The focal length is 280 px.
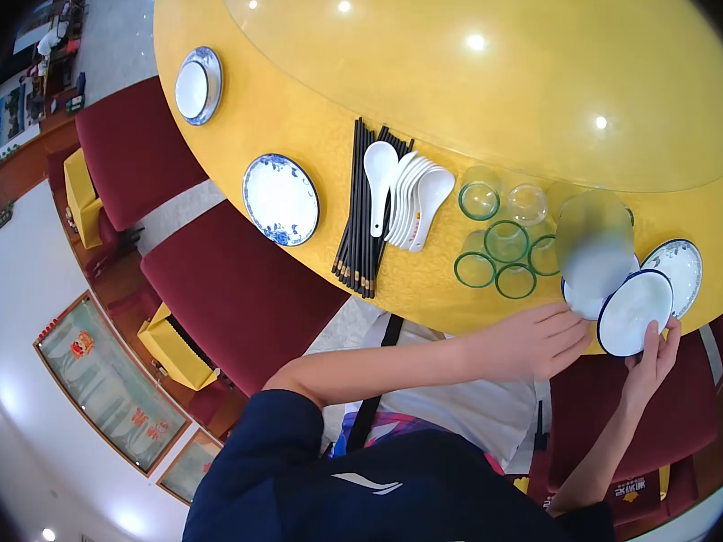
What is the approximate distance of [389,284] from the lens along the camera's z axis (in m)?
0.46

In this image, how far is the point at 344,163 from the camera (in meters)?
0.37

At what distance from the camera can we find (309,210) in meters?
0.44

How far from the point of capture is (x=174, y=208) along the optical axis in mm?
1895

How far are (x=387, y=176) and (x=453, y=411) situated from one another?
415 millimetres

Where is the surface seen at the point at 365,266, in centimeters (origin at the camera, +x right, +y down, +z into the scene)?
(0.7, -0.7, 44.1)

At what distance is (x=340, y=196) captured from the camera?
40.6 centimetres

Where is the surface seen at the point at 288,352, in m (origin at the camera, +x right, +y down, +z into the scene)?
(-0.170, 0.188, 0.608)

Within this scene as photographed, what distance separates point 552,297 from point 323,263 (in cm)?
38.4

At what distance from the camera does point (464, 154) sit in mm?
295

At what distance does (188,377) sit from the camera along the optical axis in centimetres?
207.3

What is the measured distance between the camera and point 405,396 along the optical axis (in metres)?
0.47

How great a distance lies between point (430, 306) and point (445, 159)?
23.7 cm

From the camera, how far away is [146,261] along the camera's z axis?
45.0 centimetres

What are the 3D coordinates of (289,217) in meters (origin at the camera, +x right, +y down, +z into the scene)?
(-0.123, -0.092, 0.459)

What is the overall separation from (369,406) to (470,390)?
0.636ft
